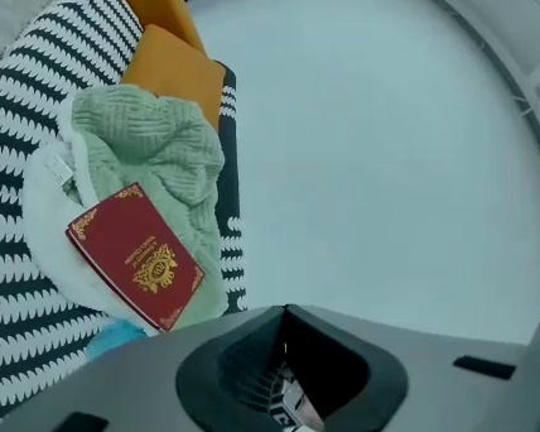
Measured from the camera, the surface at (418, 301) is 0.554 meters away.
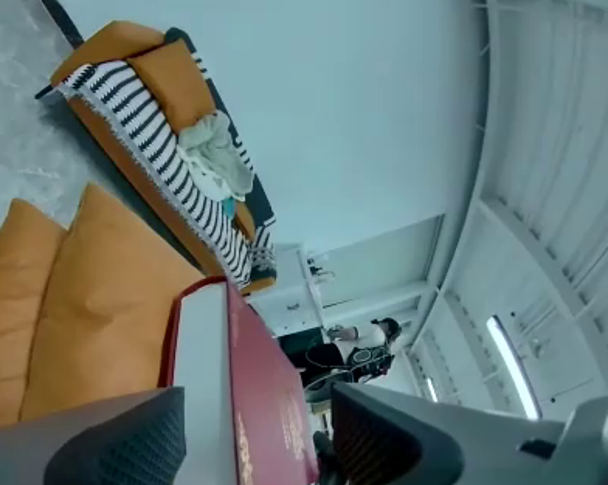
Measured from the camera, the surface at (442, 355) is 3.876 meters away.
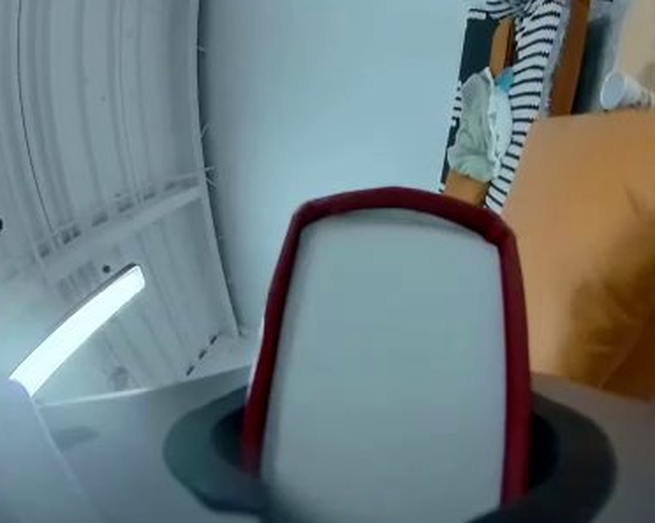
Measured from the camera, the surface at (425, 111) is 1.548 meters away.
